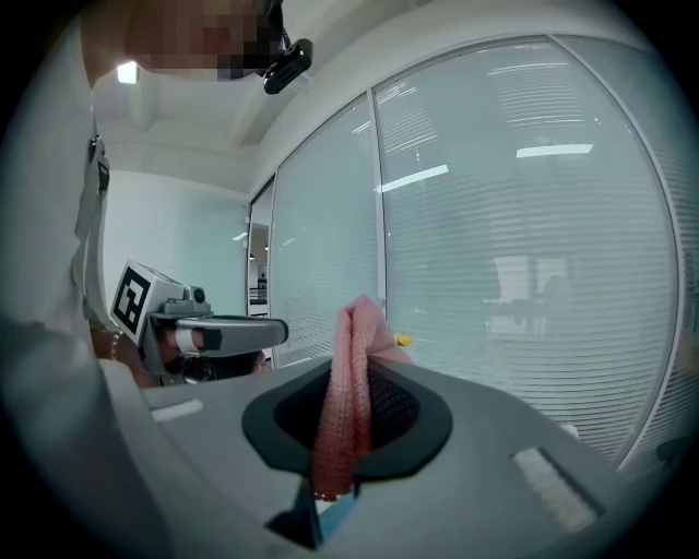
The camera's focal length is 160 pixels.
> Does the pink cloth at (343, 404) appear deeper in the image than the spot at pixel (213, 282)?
no
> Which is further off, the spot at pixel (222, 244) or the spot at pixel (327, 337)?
spot at pixel (222, 244)
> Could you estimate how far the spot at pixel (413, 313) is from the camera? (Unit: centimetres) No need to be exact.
56
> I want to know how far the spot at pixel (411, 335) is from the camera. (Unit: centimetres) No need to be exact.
56
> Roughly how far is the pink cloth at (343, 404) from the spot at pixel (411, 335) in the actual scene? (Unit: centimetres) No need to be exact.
55
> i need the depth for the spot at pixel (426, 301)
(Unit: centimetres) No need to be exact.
53
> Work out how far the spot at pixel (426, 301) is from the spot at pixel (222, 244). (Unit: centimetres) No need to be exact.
245
